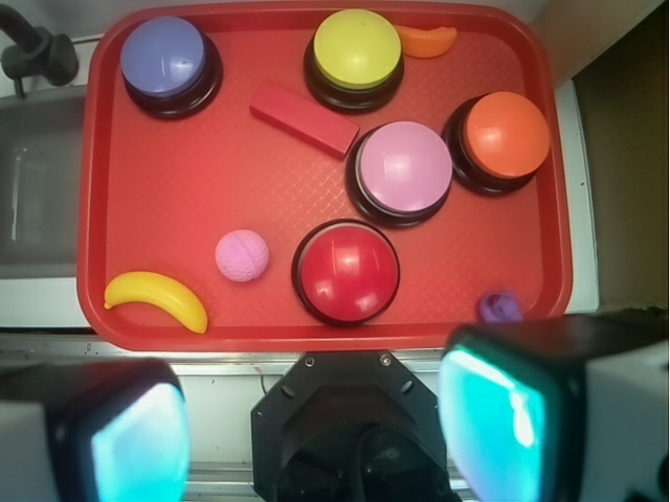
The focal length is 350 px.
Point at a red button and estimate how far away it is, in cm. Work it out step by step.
Location: (345, 271)
Endpoints: (292, 272), (399, 272)
Span in the image = 399 - 292 = 107 px
Physical span ≈ 7.9 cm
Depth = focal length × physical span / span in the image = 350 × 7.9 / 107 = 25.8 cm
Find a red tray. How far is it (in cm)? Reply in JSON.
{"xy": [168, 198], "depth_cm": 28.2}
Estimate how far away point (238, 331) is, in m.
0.272
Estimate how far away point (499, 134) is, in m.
0.258
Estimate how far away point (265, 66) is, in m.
0.291
